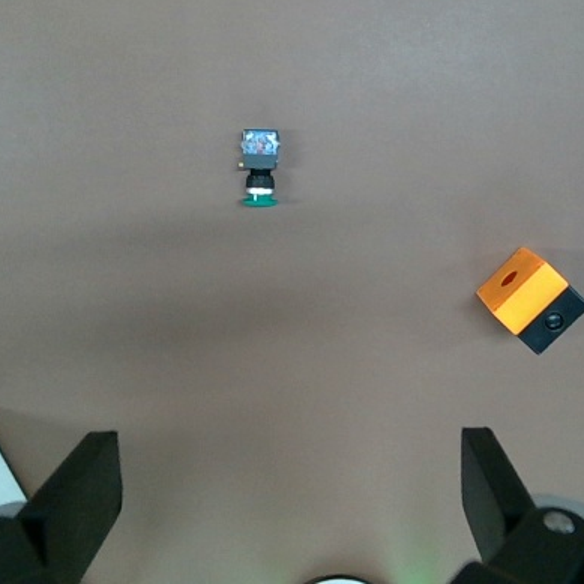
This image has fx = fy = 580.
In the camera on the hand, the button @ (258, 167) is how much up or down from the gripper center line in m?
Up: 0.07 m.
Is the target, the orange block @ (530, 299), left or right of where the fingers are?
Right.
What's the left-right separation from the fingertips to the button @ (258, 167) in m?
Left: 0.06 m.
If we only count the gripper's forward direction, how far is the button @ (258, 167) from the fingertips in m?
0.43 m.
What is the projected distance from the fingertips to the orange block @ (530, 299) along the approach direction in m?
0.39 m.
